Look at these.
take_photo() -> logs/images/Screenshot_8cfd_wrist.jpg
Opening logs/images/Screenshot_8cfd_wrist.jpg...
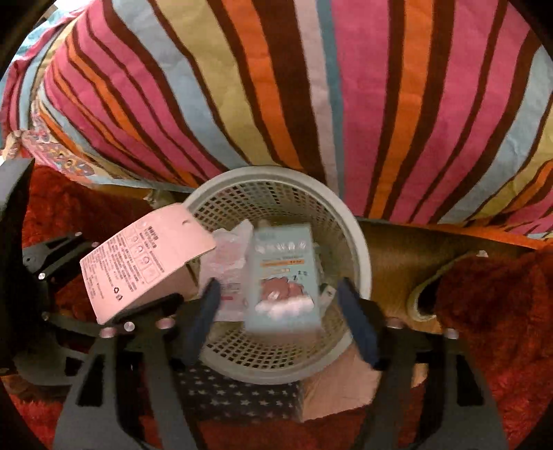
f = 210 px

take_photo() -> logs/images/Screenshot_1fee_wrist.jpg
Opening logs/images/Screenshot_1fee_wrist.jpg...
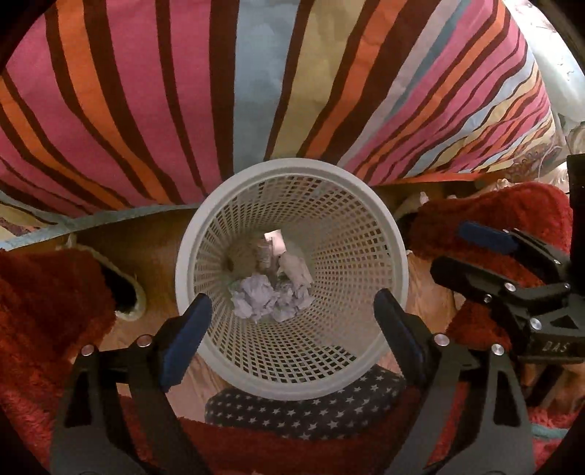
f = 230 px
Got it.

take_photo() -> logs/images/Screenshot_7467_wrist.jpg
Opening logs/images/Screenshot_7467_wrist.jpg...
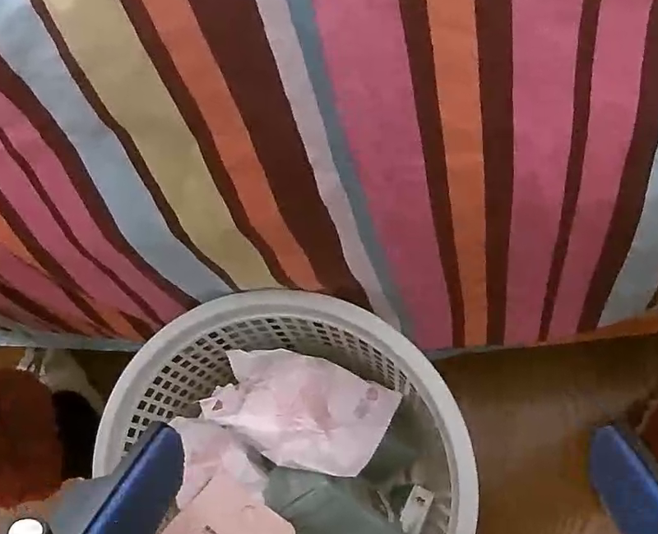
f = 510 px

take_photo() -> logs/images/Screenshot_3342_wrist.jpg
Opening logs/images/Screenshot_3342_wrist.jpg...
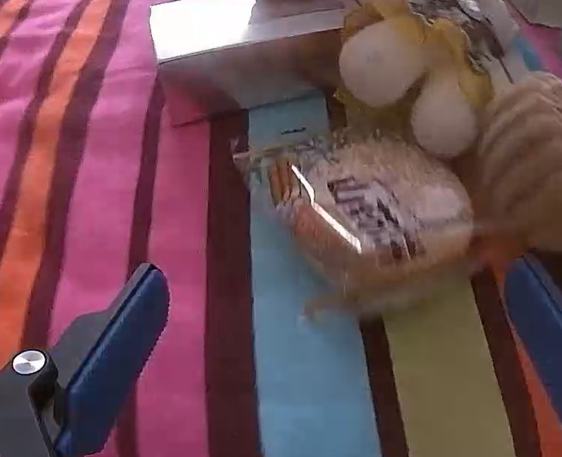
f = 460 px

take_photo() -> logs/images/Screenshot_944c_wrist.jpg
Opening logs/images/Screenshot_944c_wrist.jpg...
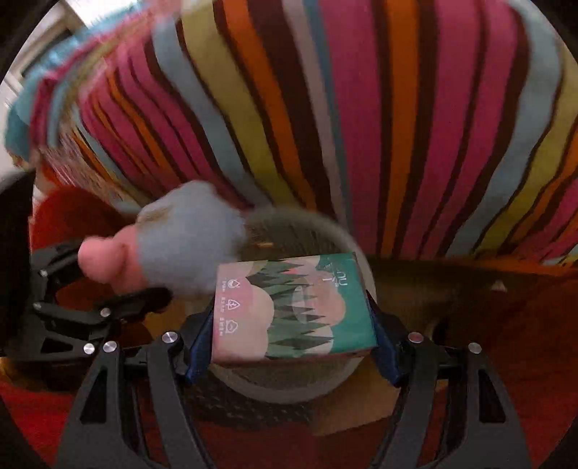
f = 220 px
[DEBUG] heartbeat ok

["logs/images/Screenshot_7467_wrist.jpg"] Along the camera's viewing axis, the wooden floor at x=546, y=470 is 0.449 m out.
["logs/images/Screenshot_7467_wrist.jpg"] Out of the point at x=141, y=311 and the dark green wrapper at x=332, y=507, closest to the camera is the dark green wrapper at x=332, y=507.
